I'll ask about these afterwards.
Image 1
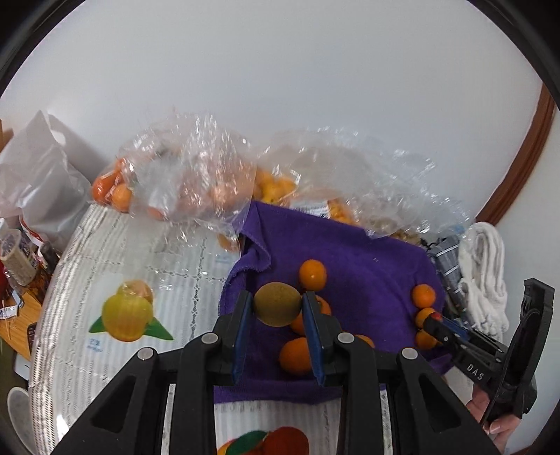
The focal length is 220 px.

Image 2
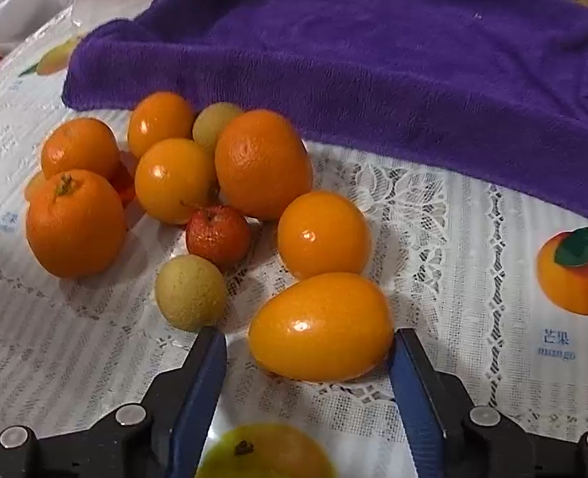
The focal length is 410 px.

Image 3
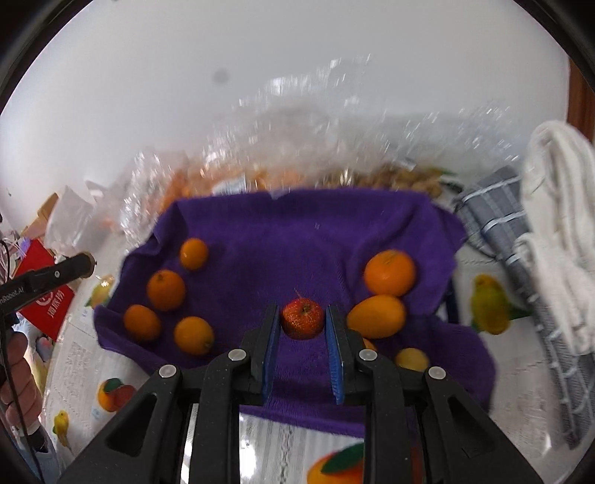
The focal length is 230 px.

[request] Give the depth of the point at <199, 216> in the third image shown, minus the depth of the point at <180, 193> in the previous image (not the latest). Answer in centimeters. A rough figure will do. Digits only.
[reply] 13
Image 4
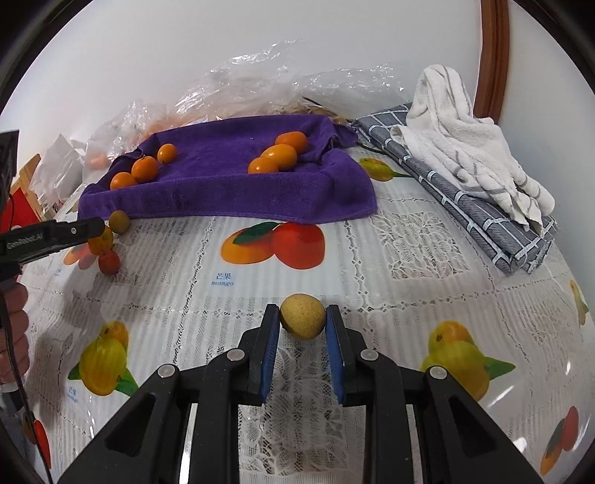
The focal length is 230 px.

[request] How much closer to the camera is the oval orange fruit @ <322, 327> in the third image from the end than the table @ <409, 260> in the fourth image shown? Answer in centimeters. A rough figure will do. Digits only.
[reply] 6
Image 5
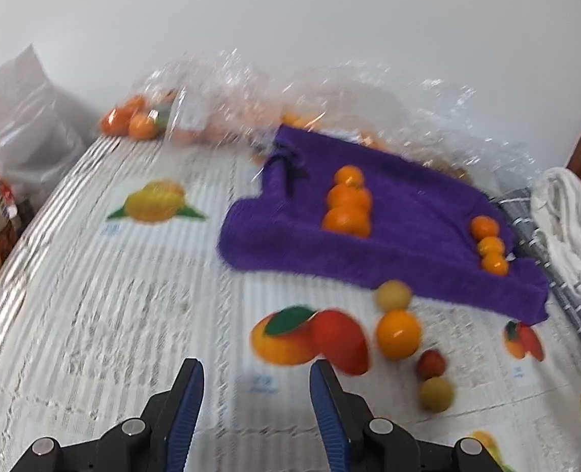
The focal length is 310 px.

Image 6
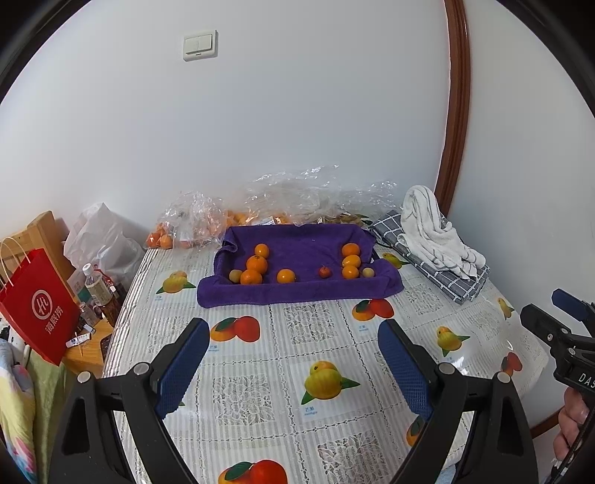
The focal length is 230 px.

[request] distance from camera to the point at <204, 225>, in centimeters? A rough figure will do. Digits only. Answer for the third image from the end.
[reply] 20
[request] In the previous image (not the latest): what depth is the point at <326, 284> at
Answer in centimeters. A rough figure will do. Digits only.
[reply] 24
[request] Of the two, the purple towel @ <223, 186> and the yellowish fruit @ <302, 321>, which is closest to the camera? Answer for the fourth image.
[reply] yellowish fruit
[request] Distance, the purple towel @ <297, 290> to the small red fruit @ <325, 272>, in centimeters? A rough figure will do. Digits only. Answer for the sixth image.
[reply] 8
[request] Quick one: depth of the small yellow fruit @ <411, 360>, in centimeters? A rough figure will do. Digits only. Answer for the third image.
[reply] 12
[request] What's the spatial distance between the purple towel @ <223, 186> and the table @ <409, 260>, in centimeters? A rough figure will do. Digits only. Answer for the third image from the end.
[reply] 17
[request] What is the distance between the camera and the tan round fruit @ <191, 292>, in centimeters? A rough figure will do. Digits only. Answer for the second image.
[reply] 12
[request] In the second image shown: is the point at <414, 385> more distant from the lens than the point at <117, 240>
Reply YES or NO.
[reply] NO
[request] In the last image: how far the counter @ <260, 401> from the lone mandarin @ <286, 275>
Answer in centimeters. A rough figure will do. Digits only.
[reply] 23
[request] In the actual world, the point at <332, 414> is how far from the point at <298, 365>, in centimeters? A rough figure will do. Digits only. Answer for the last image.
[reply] 9
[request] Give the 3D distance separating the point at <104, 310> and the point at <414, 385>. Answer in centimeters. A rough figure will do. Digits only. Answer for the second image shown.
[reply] 11
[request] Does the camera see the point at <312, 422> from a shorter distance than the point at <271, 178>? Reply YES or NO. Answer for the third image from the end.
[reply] YES
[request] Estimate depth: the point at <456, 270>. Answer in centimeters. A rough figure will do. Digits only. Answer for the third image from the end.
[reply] 16
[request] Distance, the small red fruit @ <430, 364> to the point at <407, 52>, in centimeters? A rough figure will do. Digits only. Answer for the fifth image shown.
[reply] 47
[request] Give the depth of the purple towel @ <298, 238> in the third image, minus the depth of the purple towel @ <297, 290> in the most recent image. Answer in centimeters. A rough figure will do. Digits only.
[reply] -16
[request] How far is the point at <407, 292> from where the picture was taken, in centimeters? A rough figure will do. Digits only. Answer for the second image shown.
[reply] 14
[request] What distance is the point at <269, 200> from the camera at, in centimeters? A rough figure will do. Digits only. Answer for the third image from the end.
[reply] 19
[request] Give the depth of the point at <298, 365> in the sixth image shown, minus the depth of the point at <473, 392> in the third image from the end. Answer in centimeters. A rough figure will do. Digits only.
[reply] 21
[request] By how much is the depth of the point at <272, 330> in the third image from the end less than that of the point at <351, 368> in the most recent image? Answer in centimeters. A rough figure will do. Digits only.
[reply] 21
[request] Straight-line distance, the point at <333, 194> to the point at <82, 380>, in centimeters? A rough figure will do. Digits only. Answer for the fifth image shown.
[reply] 25
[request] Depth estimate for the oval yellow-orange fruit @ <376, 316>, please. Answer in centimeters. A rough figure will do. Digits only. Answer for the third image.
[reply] 14
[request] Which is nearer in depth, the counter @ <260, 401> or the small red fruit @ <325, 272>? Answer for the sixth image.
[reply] counter
